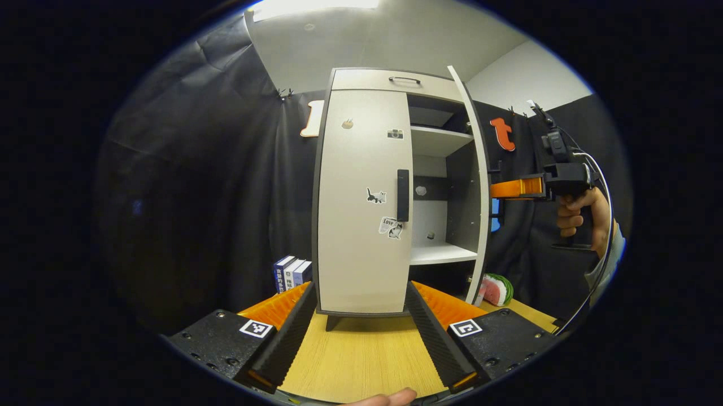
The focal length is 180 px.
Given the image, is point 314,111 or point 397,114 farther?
point 314,111

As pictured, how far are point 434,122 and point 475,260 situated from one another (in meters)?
0.64

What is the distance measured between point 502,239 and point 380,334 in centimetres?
85.1

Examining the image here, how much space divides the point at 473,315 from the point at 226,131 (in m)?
0.79

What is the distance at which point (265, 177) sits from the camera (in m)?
0.84

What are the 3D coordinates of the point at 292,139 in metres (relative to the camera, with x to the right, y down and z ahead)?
(-0.393, -0.431, 0.919)

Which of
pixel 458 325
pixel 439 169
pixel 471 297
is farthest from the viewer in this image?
pixel 439 169

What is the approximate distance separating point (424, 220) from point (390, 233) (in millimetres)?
410

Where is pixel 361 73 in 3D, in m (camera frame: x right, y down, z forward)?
(0.003, -0.531, 0.474)

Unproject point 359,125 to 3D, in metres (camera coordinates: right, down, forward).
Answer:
(-0.004, -0.253, 0.456)

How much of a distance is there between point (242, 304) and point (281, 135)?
1035 mm

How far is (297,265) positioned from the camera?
0.59 meters

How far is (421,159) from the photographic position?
78.8cm

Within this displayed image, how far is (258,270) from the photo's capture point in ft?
2.44

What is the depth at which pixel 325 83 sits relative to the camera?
93.7 cm

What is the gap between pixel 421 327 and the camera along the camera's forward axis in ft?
0.30

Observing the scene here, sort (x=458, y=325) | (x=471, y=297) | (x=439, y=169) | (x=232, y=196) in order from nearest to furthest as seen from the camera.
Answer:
(x=458, y=325)
(x=471, y=297)
(x=232, y=196)
(x=439, y=169)

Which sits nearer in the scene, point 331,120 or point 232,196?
point 331,120

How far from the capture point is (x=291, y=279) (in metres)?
0.52

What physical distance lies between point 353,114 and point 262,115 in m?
0.58

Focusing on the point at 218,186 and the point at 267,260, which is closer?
the point at 218,186

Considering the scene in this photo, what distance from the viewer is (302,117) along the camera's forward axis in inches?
35.86

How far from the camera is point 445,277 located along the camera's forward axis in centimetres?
68.7
